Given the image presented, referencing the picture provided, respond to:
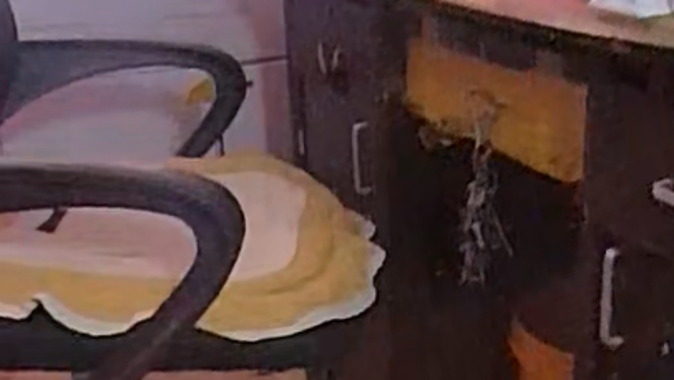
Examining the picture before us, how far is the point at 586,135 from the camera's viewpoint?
97.3 centimetres

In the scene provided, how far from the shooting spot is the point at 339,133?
1670 mm

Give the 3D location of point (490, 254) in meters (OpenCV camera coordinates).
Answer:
(0.186, 0.079, 1.178)

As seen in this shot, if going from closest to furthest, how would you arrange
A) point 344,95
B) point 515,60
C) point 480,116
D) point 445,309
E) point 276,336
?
point 276,336 < point 515,60 < point 480,116 < point 445,309 < point 344,95

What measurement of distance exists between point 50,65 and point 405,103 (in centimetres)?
50.2

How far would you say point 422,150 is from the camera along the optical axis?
1.28m

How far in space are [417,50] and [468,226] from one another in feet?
0.86

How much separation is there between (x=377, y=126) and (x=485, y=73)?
26.7 cm

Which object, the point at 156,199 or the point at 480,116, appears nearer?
the point at 156,199

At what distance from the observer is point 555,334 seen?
121.2cm

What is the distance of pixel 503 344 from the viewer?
1.26 metres

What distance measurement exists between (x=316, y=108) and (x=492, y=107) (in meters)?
0.61

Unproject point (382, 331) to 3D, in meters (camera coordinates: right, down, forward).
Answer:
(0.048, 0.149, 1.028)

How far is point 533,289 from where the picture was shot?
1.20m

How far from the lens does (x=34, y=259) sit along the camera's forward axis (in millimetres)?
1027

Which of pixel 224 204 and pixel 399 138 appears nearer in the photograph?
pixel 224 204

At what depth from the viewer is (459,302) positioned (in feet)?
4.09

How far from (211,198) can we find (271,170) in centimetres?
46.5

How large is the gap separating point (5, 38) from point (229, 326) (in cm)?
68.3

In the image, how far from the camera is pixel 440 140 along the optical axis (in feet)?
4.07

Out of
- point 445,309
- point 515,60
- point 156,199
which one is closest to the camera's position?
point 156,199

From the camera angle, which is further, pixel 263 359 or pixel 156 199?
pixel 263 359

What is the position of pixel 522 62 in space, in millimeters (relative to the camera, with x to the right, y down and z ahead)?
(196, -135, 1030)
